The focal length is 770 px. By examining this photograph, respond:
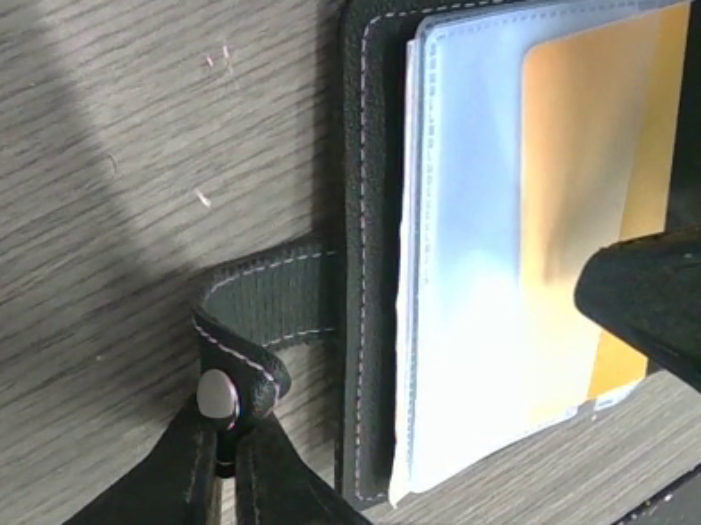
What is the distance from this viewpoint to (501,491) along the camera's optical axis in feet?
0.713

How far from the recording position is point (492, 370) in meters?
0.165

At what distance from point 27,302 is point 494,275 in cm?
8.7

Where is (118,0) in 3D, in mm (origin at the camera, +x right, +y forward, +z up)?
(-33, 108, 37)

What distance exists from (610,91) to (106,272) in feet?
0.321

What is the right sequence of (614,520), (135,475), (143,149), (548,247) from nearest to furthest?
(135,475), (143,149), (548,247), (614,520)

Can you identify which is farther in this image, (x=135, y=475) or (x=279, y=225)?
(x=279, y=225)

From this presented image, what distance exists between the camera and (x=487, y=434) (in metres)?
0.172

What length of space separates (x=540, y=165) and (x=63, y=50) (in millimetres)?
88

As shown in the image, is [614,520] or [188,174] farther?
[614,520]

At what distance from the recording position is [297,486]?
94mm

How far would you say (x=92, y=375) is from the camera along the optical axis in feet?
0.427

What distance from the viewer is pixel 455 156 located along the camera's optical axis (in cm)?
13.8

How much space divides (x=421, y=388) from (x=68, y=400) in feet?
0.223

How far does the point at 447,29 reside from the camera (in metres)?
0.128

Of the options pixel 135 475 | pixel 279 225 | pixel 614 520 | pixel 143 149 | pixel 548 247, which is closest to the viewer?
pixel 135 475

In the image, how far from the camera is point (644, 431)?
0.802 feet

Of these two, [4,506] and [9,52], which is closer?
[9,52]

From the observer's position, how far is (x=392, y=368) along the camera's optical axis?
5.94 inches

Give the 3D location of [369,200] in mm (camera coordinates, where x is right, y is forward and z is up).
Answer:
(3, 134, 10)

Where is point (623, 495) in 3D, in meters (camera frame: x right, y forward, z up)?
(0.086, 0.257, -0.075)

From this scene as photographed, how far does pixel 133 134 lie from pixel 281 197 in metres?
0.030

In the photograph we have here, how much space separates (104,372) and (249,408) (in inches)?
1.21
